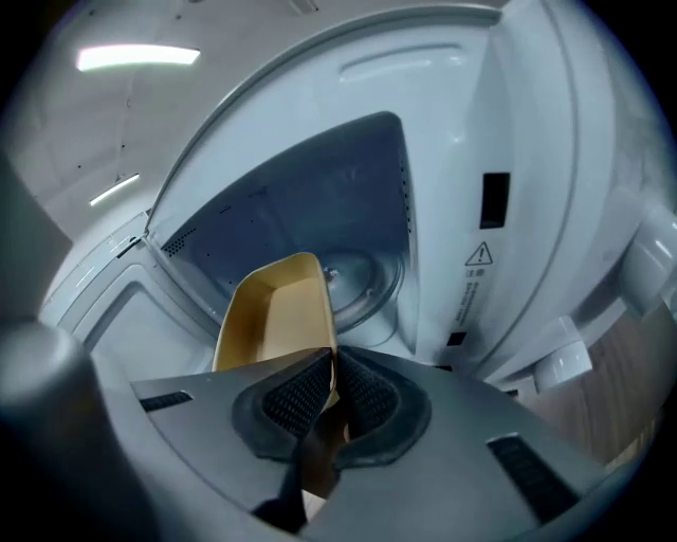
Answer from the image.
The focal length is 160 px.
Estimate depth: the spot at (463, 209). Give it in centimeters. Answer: 4.8 centimeters
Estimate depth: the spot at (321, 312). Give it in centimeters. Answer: 15.6 centimeters
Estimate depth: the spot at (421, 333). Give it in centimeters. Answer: 10.6 centimeters
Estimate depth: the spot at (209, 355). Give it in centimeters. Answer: 20.2 centimeters
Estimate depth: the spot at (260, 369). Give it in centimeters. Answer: 7.0 centimeters
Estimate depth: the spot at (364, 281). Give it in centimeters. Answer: 23.8 centimeters
